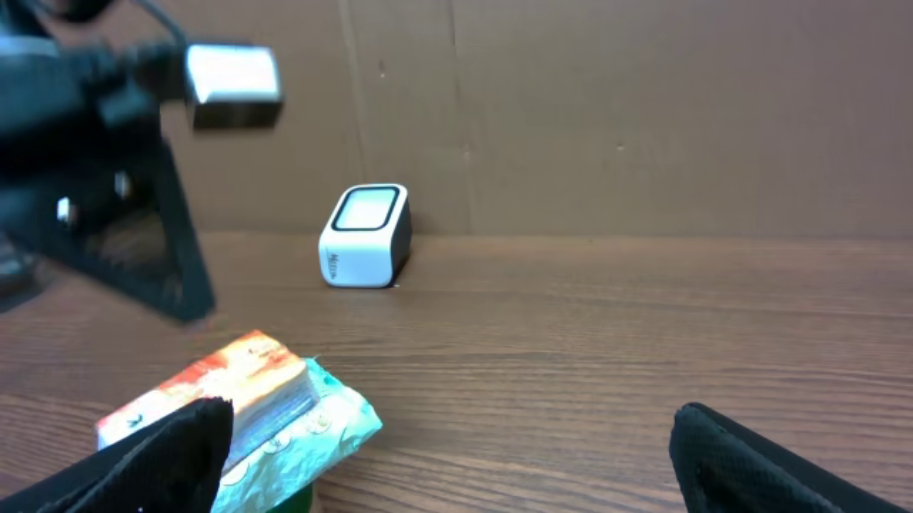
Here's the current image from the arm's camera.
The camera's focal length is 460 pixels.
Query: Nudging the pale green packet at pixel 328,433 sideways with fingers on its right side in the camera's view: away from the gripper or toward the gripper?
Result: away from the gripper
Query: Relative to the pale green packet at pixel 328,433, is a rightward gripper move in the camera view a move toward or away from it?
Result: away from
